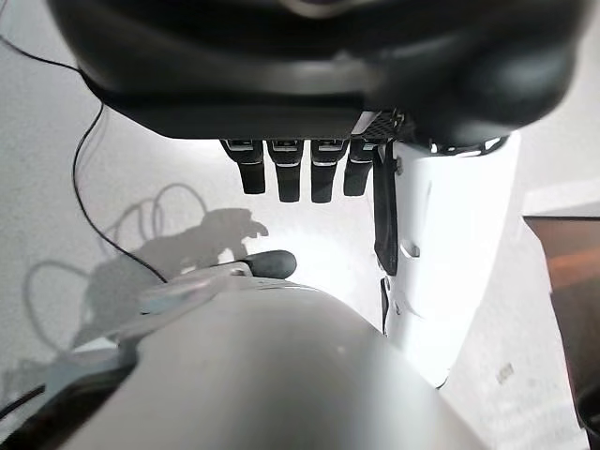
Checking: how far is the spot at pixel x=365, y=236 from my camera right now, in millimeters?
About 575 millimeters from the camera.
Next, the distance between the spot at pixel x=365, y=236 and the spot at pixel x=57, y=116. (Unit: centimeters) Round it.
Around 56 centimeters, point to point.
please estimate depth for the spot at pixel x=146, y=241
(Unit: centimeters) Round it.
The spot at pixel x=146, y=241 sits about 51 centimeters away.
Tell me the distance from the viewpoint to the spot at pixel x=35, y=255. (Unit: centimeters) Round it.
I'd say 48 centimeters.
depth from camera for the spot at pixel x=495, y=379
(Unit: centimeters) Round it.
Somewhere near 61 centimeters.
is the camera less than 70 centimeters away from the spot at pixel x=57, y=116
Yes.
